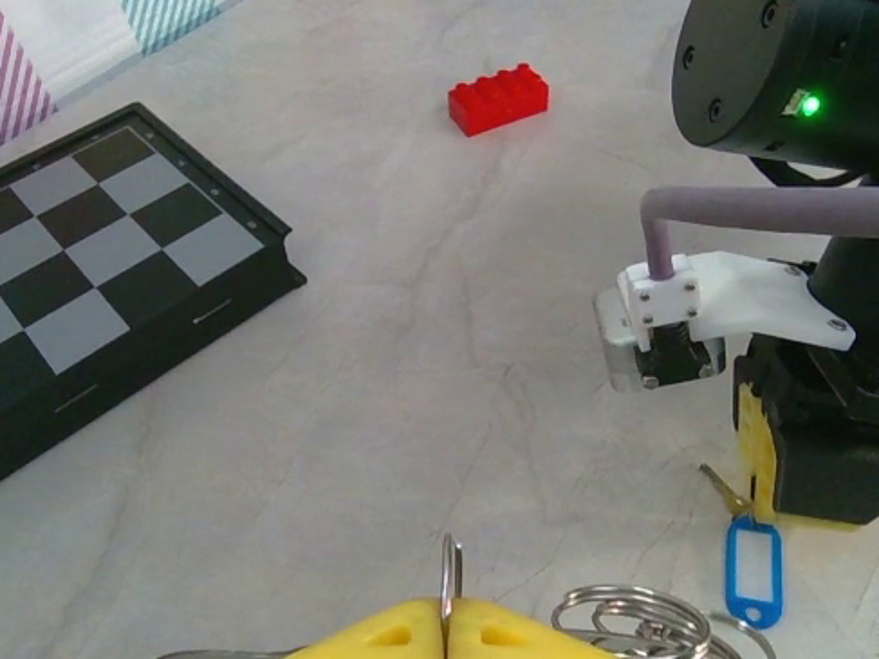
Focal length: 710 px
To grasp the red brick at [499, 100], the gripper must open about 3.5 cm.
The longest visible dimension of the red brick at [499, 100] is 7.1 cm.
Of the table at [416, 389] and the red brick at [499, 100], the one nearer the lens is the table.
